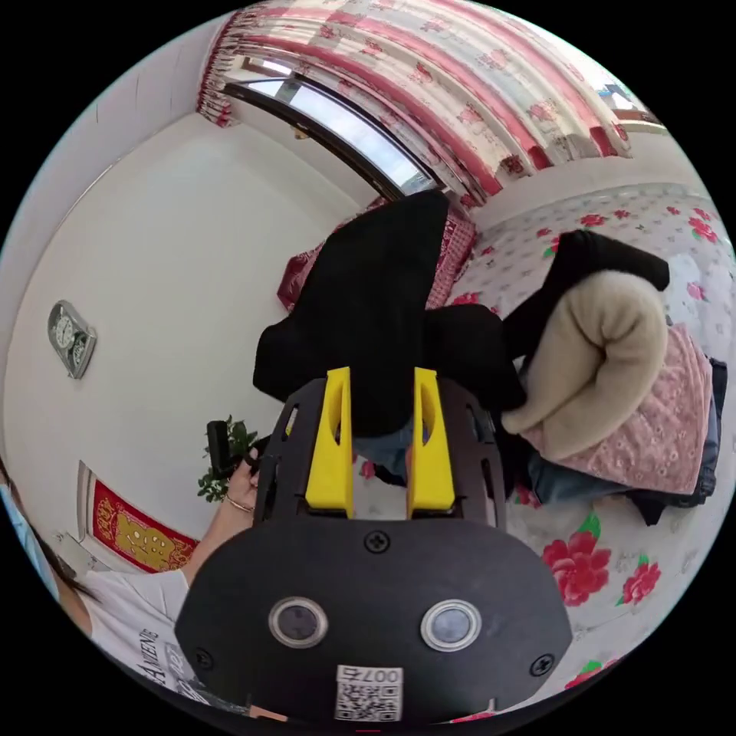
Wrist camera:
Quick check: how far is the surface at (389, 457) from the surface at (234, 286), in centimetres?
My estimate is 134.6 cm.
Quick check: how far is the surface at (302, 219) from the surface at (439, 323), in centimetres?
My estimate is 152.5 cm.
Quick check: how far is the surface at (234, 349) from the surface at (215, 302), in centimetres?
My estimate is 32.9 cm.
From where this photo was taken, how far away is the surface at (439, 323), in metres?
I'd say 0.446 m.
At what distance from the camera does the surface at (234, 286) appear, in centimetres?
It's roughly 113.9 cm from the lens.
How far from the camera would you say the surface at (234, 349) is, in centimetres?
116.5 cm or so.
